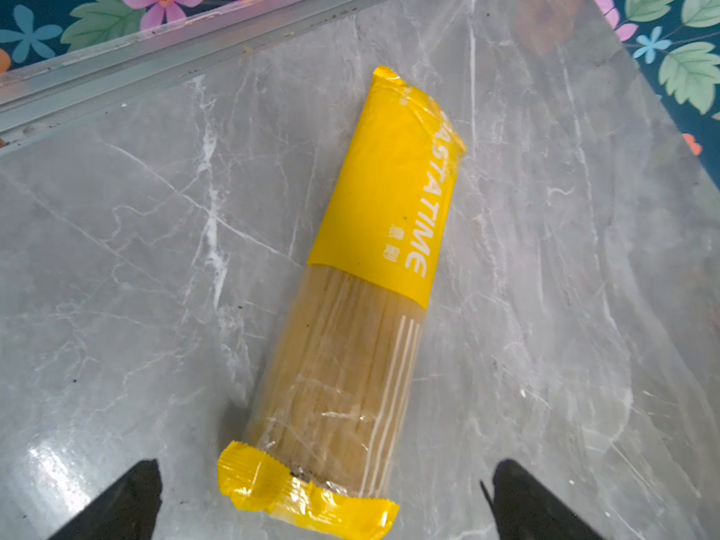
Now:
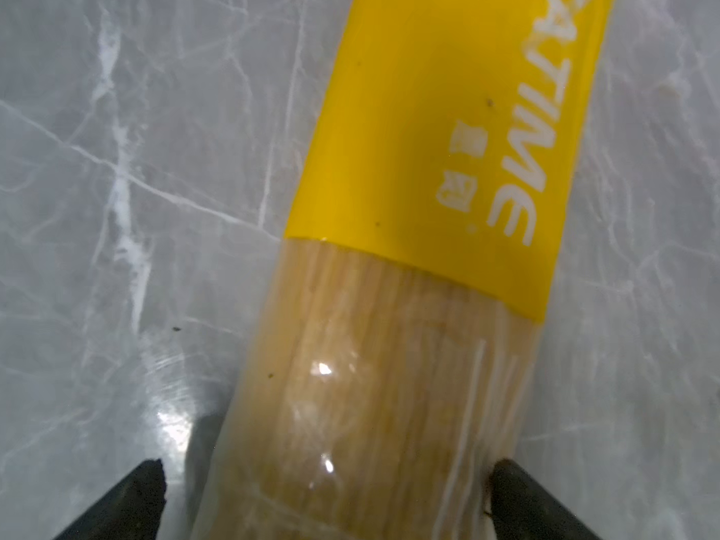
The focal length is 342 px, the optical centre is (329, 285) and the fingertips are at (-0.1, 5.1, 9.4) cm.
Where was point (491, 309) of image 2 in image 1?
[408, 303]
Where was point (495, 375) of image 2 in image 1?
[410, 331]
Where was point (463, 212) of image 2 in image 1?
[393, 262]
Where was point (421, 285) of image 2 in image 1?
[377, 291]
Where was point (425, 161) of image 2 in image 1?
[378, 239]
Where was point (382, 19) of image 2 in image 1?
[362, 172]
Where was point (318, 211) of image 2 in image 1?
[330, 253]
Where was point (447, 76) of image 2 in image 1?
[390, 203]
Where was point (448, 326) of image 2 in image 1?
[389, 309]
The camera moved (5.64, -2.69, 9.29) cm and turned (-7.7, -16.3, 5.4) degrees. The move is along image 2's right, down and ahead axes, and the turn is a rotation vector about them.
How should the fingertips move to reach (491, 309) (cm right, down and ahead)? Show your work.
Match in image 1: (408, 303)
Lens distortion: small
Without the rotation = (408, 303) rotated by (7.7, 16.3, -5.4) degrees = (521, 243)
Shift in y = 243 − 309 = -66 px
Pixels from centre = 243 − 285 = -42 px
Depth = (focal length × move down − pixels from centre × move ahead) ÷ shift = (342 × (-2.69) − (-42) × 9.29) ÷ (-66) = (-919.98 − (-390.18)) ÷ (-66) = -529.8 ÷ (-66) = 8.0 cm
Right of the camera = (x − centre x) × depth ÷ focal length = (491 − 329) × 8.0 ÷ 342 = 3.8 cm
Down from the camera = (y − centre y) × depth ÷ focal length = (309 − 285) × 8.0 ÷ 342 = 0.6 cm
From the fingertips = (right, down, depth) − fingertips = (3.8, 0.6, 8.0) − (-0.1, 5.1, 9.4) = (3.9, -4.5, -1.4) cm
Is that point where the fingertips would close? no
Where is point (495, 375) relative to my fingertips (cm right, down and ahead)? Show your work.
Match in image 1: (410, 331)
Lens distortion: small
Without the rotation = (410, 331) rotated by (7.7, 16.3, -5.4) degrees = (525, 274)
Shift in y = 274 − 375 = -101 px
Pixels from centre = 274 − 285 = -11 px
Depth = (focal length × move down − pixels from centre × move ahead) ÷ shift = (342 × (-2.69) − (-11) × 9.29) ÷ (-101) = (-919.98 − (-102.19)) ÷ (-101) = -817.79 ÷ (-101) = 8.1 cm
Right of the camera = (x − centre x) × depth ÷ focal length = (495 − 329) × 8.1 ÷ 342 = 3.9 cm
Down from the camera = (y − centre y) × depth ÷ focal length = (375 − 285) × 8.1 ÷ 342 = 2.1 cm
From the fingertips = (right, down, depth) − fingertips = (3.9, 2.1, 8.1) − (-0.1, 5.1, 9.4) = (4.0, -3.0, -1.3) cm
Is that point where the fingertips would close? no
